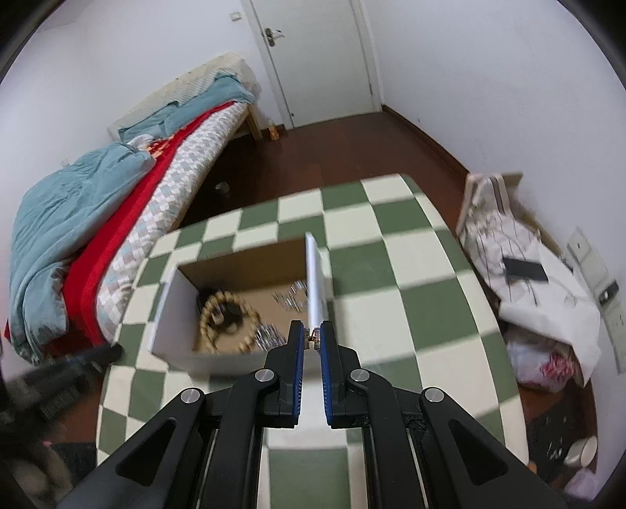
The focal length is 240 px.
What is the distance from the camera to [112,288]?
1.254ft

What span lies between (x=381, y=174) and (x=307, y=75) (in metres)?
1.274

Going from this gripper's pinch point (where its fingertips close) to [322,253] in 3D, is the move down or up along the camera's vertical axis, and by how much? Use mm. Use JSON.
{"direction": "up", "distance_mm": 53}

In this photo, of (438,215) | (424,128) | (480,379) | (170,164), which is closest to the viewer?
(480,379)

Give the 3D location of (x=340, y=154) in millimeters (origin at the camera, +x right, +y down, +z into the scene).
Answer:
(186, -713, 1419)

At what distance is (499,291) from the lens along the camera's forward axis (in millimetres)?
474

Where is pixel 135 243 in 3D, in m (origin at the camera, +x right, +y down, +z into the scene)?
(-0.430, -0.056, 0.471)

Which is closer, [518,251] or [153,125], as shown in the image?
[518,251]

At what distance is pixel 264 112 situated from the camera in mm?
1820

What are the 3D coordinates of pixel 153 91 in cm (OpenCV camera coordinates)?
(-145.0, -161.1, 140.9)

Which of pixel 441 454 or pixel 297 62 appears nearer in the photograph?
pixel 441 454

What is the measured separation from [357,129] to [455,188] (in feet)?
3.376

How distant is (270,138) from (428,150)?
138.1cm

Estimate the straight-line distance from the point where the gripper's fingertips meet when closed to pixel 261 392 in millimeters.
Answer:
65

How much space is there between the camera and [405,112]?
4.747ft

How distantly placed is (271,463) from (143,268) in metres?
0.428

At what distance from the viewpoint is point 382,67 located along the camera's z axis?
141.9 cm

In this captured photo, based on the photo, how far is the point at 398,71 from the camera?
120.0 cm

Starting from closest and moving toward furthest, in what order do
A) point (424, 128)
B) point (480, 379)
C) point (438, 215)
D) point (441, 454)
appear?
point (441, 454) < point (480, 379) < point (438, 215) < point (424, 128)

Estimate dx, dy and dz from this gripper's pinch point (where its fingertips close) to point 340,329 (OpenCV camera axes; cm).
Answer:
(3.0, 2.9, 11.5)

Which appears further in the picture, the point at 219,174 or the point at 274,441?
the point at 219,174

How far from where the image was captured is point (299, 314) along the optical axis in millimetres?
264

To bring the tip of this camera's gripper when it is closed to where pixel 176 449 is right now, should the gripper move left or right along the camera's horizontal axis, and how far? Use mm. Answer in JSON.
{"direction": "left", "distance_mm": 34}

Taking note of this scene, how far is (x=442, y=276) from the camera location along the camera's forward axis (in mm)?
251

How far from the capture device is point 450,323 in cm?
21.5

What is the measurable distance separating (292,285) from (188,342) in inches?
5.90

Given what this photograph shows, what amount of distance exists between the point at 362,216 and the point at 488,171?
0.871 meters
